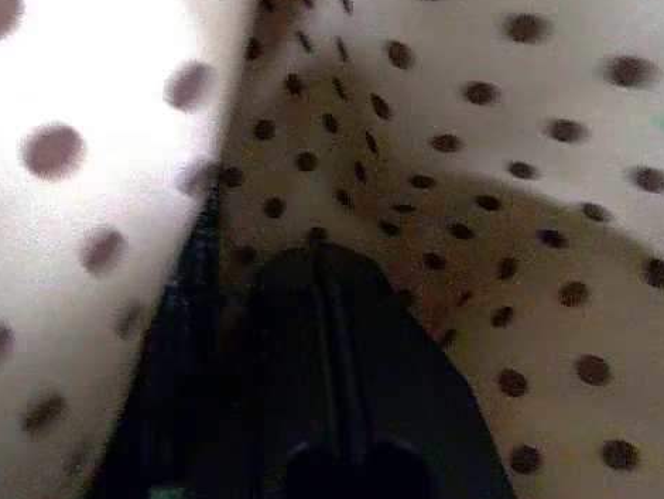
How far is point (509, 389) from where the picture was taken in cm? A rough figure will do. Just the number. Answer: 8
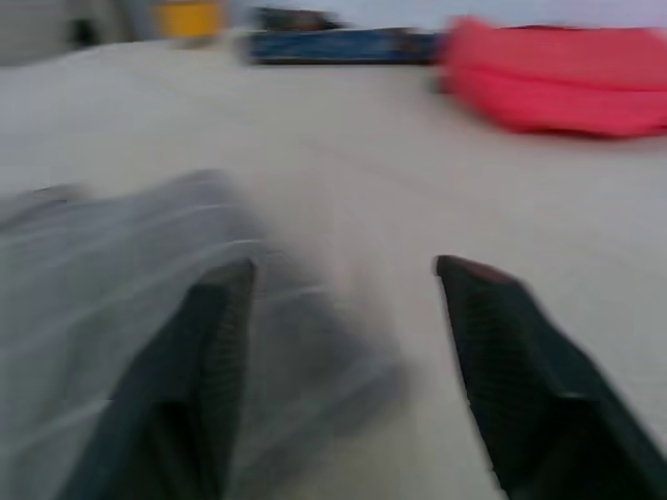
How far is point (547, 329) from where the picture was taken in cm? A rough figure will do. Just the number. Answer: 7
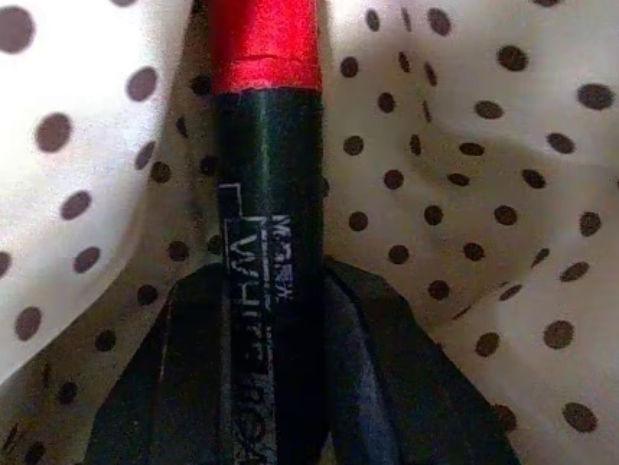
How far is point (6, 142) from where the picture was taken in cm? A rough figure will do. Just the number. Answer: 6
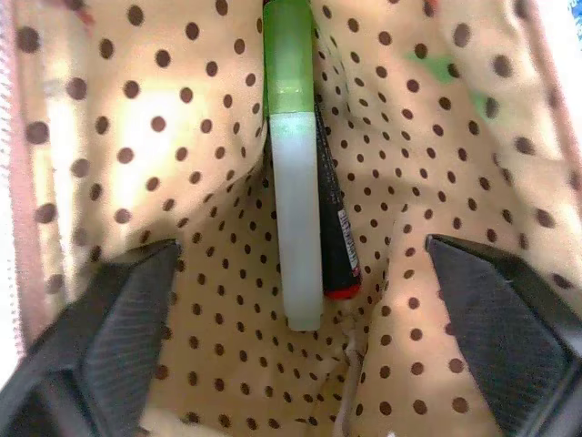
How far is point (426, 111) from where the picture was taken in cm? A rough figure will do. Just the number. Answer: 10
